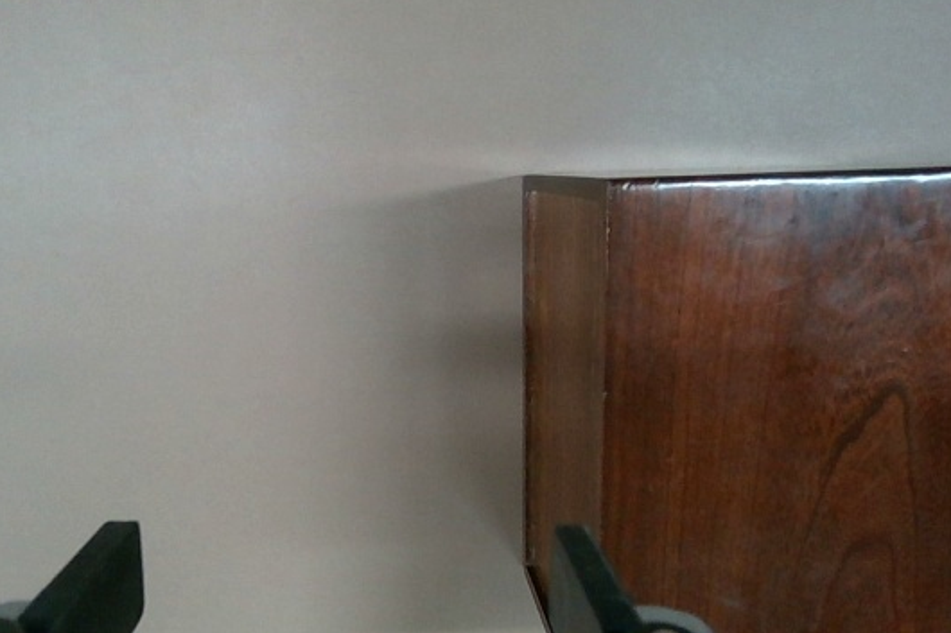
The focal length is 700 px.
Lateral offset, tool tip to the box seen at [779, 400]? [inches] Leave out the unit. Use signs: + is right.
8.7
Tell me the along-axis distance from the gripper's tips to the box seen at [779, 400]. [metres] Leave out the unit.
0.210
